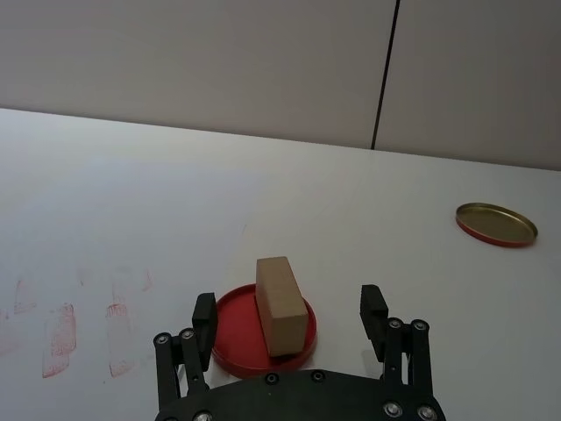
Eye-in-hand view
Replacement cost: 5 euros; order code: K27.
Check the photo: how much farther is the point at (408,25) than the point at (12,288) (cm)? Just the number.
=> 16.2
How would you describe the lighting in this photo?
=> Soft and fairly dim
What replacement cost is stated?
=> 5 euros
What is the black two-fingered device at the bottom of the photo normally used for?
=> It is normally used for grasping and moving objects.
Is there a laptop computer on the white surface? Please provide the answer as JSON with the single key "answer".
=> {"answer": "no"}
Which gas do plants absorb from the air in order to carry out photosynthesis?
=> Plants absorb carbon dioxide for photosynthesis.
